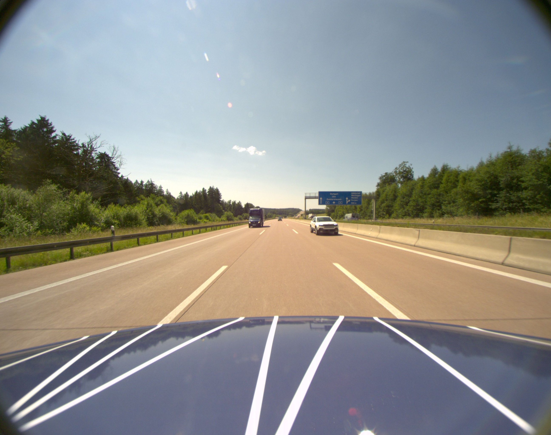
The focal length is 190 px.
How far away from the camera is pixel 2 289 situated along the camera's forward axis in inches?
198

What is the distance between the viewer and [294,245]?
10932 millimetres

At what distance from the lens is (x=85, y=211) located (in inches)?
1008

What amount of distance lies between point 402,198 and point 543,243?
62.5 meters

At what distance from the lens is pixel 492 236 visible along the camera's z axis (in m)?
6.71

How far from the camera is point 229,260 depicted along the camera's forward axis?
7638 millimetres

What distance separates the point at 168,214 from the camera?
166ft

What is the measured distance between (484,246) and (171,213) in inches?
2163

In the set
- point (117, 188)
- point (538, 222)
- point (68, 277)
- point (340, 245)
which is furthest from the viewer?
point (117, 188)

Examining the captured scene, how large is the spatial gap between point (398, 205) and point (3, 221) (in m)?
76.0

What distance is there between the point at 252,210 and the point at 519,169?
42.3 m

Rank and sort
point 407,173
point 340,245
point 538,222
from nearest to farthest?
1. point 340,245
2. point 538,222
3. point 407,173

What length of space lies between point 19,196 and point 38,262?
22.5 meters

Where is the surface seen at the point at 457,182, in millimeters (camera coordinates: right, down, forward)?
(39637, -8086, 42385)

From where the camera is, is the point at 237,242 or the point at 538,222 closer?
the point at 237,242

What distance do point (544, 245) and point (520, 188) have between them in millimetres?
38337

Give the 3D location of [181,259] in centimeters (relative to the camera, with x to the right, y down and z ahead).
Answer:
(-398, 168, 812)

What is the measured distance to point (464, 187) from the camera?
34.9m

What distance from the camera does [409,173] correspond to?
7296 centimetres

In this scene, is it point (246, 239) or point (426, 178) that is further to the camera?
point (426, 178)

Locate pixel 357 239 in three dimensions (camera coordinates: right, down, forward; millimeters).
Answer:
(5583, 1329, 13307)

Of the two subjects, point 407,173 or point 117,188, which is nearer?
point 117,188

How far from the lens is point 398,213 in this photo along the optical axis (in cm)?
5982
